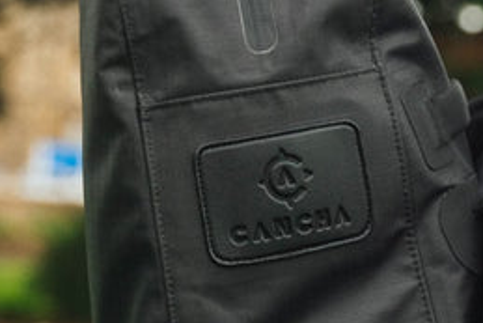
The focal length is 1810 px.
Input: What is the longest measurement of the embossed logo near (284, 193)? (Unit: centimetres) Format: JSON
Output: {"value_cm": 8.0}
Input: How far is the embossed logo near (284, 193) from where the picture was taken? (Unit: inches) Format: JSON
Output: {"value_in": 34.0}
